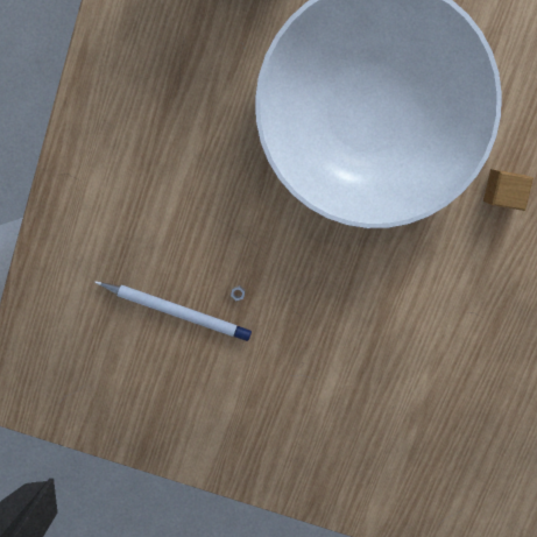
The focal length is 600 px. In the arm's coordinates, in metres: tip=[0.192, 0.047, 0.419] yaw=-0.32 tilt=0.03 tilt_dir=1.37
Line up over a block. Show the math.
Block: pixel (508, 190)
Going straight down, the gripper lands at: (312, 218)
Error right in the image ≈ 0.136 m
Error up in the image ≈ 0.021 m
Image right, in the arm's axes = (cos(yaw), sin(yaw)) = (cos(-0.32), sin(-0.32)) = (0.949, -0.315)
Image up, in the arm's axes = (-sin(yaw), cos(yaw)) = (0.315, 0.949)
Move = error right × image right + error up × image up = 0.136 × (0.949, -0.315) + 0.021 × (0.315, 0.949) = (0.136, -0.023) m
New position = tip + move = (0.192, 0.047) + (0.136, -0.023) = (0.328, 0.024) m
Length of the move = √(0.136² + (-0.023)²) = 0.138 m
Lined up already (within 0.02 m)? 0.138 ≥ 0.02, so no
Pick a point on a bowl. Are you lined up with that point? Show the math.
Bowl: pixel (377, 103)
Going straight down, the gripper lands at: (312, 218)
Error right in the image ≈ 0.049 m
Error up in the image ≈ 0.082 m
Image right, in the arm's axes = (cos(yaw), sin(yaw)) = (cos(-0.32), sin(-0.32)) = (0.949, -0.315)
Image up, in the arm's axes = (-sin(yaw), cos(yaw)) = (0.315, 0.949)
Move = error right × image right + error up × image up = 0.049 × (0.949, -0.315) + 0.082 × (0.315, 0.949) = (0.072, 0.062) m
New position = tip + move = (0.192, 0.047) + (0.072, 0.062) = (0.264, 0.109) m
Length of the move = √(0.072² + 0.062²) = 0.095 m
Lined up (within 0.02 m)? 0.095 ≥ 0.02, so no
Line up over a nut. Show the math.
Nut: pixel (238, 297)
Going straight down, the gripper lands at: (312, 218)
Error right in the image ≈ -0.056 m
Error up in the image ≈ -0.059 m
Image right, in the arm's axes = (cos(yaw), sin(yaw)) = (cos(-0.32), sin(-0.32)) = (0.949, -0.315)
Image up, in the arm's axes = (-sin(yaw), cos(yaw)) = (0.315, 0.949)
Move = error right × image right + error up × image up = -0.056 × (0.949, -0.315) + (-0.059) × (0.315, 0.949) = (-0.072, -0.038) m
New position = tip + move = (0.192, 0.047) + (-0.072, -0.038) = (0.120, 0.009) m
Length of the move = √((-0.072)² + (-0.038)²) = 0.081 m
Lined up already (within 0.02 m)? 0.081 ≥ 0.02, so no
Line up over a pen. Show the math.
Pen: pixel (178, 311)
Going straight down, the gripper lands at: (312, 218)
Error right in the image ≈ -0.101 m
Error up in the image ≈ -0.067 m
Image right, in the arm's axes = (cos(yaw), sin(yaw)) = (cos(-0.32), sin(-0.32)) = (0.949, -0.315)
Image up, in the arm's axes = (-sin(yaw), cos(yaw)) = (0.315, 0.949)
Move = error right × image right + error up × image up = -0.101 × (0.949, -0.315) + (-0.067) × (0.315, 0.949) = (-0.117, -0.032) m
New position = tip + move = (0.192, 0.047) + (-0.117, -0.032) = (0.075, 0.015) m
Length of the move = √((-0.117)² + (-0.032)²) = 0.121 m
Lined up already (within 0.02 m)? 0.121 ≥ 0.02, so no
